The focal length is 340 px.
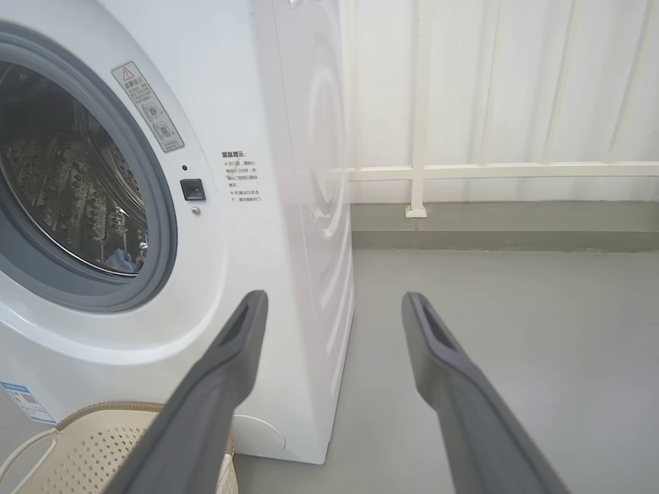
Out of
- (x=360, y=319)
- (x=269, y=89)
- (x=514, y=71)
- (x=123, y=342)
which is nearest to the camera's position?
(x=269, y=89)

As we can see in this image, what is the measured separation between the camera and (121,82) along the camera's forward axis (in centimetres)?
31.7

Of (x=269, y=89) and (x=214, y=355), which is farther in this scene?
(x=269, y=89)

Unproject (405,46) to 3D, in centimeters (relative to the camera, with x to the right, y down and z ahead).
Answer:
(23.4, -62.5, 111.0)

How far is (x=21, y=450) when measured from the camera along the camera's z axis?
0.43 m

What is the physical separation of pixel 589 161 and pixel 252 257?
128.0 centimetres

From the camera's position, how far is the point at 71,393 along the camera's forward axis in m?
0.54

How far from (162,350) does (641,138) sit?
1.46 meters

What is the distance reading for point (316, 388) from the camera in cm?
45.7

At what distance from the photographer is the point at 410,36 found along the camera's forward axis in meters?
1.10

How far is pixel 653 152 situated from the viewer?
1103mm

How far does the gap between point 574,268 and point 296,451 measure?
971 millimetres

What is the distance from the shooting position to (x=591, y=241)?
3.584ft

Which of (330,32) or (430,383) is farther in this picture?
(330,32)

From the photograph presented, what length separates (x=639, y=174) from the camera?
112.1 centimetres

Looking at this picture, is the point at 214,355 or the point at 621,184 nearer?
the point at 214,355

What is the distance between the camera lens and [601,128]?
111.1 cm

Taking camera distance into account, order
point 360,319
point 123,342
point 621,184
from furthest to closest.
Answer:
point 621,184
point 360,319
point 123,342

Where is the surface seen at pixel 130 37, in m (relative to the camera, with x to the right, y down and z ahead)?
(-0.168, -0.176, 0.292)

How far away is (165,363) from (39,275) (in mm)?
224

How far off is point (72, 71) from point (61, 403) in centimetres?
56.0

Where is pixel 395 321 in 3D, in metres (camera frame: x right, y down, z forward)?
(0.167, 0.191, 0.866)

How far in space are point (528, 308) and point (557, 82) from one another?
0.72 m
